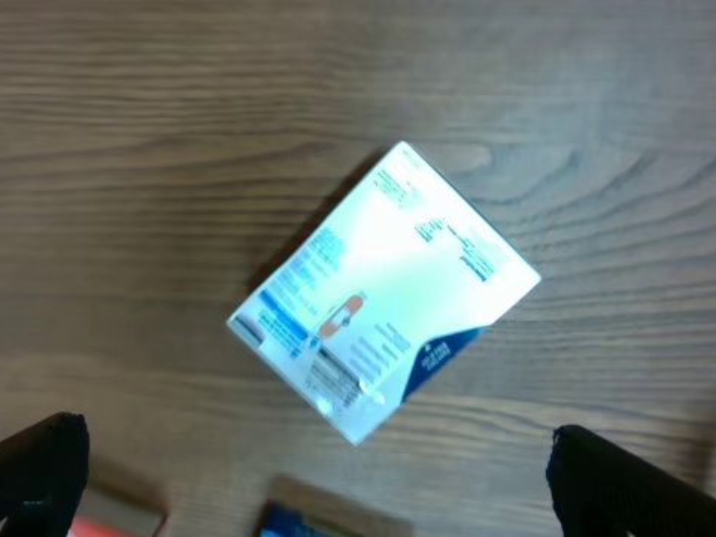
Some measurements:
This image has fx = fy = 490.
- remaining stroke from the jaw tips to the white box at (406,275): 0.11m
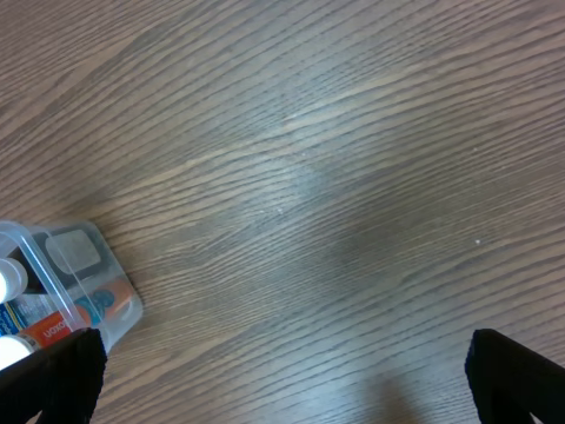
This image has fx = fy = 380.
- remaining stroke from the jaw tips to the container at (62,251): 0.19m
